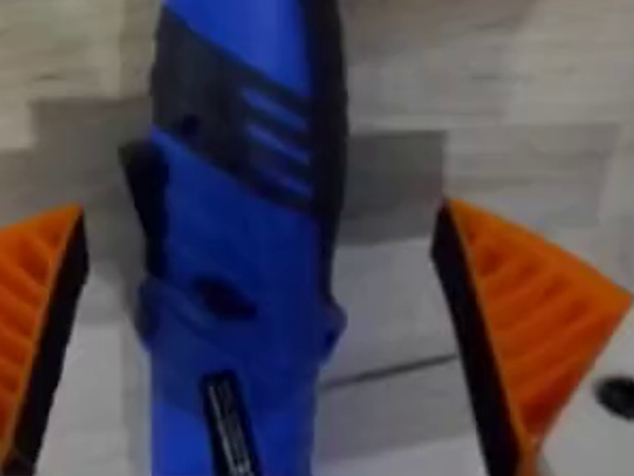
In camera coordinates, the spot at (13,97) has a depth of 196 mm.
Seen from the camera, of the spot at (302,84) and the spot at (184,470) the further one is the spot at (184,470).
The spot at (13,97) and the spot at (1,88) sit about 4 mm from each other.
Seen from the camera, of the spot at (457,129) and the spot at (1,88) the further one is the spot at (457,129).
